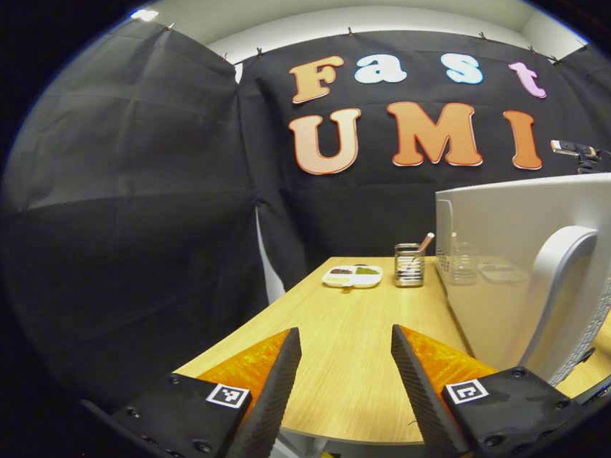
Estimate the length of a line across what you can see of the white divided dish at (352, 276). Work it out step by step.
Actual span ~ 16.5 cm
Edges: (323, 276), (381, 276)
Apparent span = 381 - 323 = 58 px
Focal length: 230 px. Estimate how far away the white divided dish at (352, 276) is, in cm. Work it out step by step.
Depth = focal length * actual span / apparent span = 230 * 16.5 / 58 = 65.4 cm
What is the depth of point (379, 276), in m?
0.629
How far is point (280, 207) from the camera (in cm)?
105.4
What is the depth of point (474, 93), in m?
0.699
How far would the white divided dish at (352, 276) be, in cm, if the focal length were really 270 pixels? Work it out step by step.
Depth = focal length * actual span / apparent span = 270 * 16.5 / 58 = 76.8 cm
